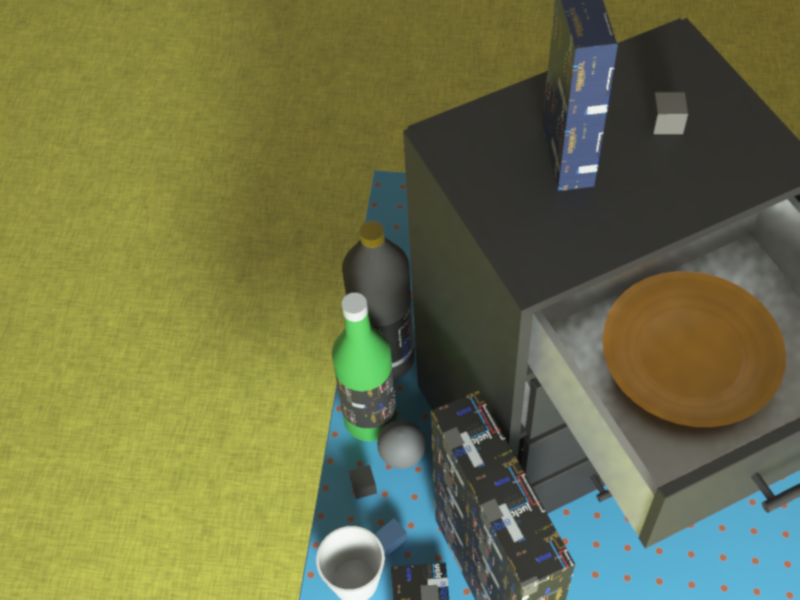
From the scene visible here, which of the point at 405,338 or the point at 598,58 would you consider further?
the point at 405,338

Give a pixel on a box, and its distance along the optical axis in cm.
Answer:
[578, 89], 98.5 cm

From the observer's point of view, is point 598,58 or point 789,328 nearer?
point 598,58

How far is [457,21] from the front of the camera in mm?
2894

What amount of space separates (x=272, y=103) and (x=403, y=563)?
1.57m

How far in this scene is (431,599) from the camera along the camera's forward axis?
1419mm

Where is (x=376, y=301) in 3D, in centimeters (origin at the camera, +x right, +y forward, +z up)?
(-3.0, 144.2, -0.2)

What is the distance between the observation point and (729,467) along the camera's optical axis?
95.5cm

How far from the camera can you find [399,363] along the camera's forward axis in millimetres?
1591

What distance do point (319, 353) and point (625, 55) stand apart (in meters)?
1.29

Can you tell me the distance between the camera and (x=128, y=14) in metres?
2.96

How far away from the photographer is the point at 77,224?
2583mm

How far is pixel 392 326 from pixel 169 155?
4.461ft

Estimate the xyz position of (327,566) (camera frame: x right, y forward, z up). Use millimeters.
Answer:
(-93, 1432, -342)

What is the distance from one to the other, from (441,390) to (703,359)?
1.418ft

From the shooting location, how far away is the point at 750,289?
1188 mm

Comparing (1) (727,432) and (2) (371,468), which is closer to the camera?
(1) (727,432)

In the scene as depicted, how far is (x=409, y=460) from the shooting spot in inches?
59.29
